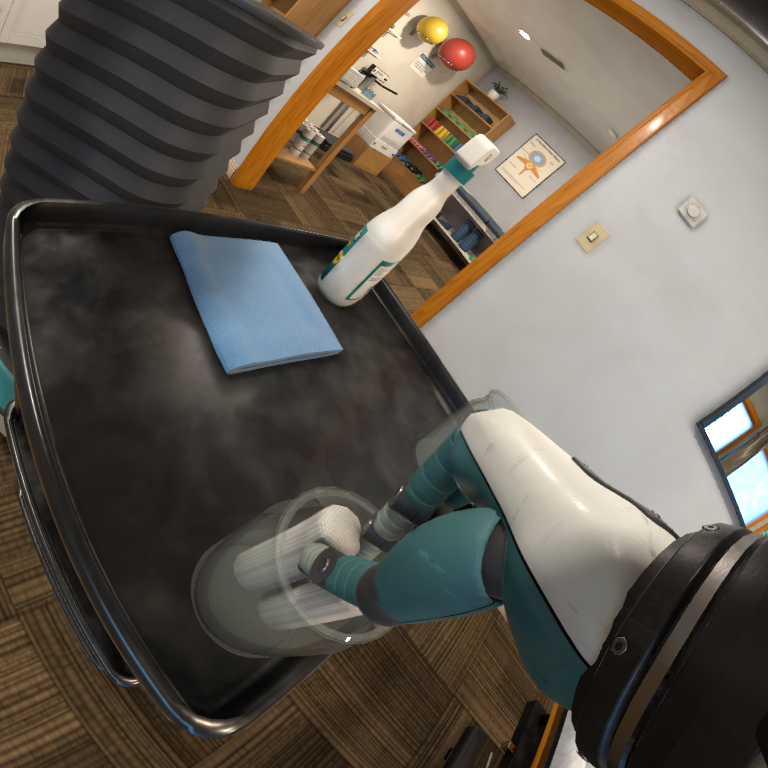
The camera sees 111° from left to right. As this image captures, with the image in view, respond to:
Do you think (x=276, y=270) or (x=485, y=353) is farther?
(x=485, y=353)

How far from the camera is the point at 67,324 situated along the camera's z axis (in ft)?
0.707

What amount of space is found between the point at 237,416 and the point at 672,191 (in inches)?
58.49

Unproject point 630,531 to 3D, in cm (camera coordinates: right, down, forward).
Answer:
(5.0, 3.0, 6.6)

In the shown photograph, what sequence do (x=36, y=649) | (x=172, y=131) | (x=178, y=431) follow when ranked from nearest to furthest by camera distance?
1. (x=178, y=431)
2. (x=172, y=131)
3. (x=36, y=649)

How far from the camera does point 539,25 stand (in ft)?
6.985

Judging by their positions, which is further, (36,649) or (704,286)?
(704,286)

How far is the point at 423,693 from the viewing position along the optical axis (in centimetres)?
107.0

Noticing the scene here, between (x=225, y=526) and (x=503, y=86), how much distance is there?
6.072 meters

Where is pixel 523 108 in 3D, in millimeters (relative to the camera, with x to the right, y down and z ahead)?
(1864, -3681, 4193)

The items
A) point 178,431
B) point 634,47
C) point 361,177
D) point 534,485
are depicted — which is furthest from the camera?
point 361,177

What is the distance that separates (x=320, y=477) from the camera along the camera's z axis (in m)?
0.314

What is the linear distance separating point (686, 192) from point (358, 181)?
3588 millimetres

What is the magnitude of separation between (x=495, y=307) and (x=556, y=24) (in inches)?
102.48

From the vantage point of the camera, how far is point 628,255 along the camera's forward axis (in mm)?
1140

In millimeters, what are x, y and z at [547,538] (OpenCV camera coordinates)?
(34, 33, 74)

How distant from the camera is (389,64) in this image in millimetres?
3550

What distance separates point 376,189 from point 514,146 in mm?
2007

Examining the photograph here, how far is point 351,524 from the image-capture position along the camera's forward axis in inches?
6.93

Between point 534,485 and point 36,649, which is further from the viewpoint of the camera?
point 36,649

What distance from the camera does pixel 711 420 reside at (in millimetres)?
1031

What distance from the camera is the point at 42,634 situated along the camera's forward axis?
501 millimetres

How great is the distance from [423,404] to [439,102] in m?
5.707
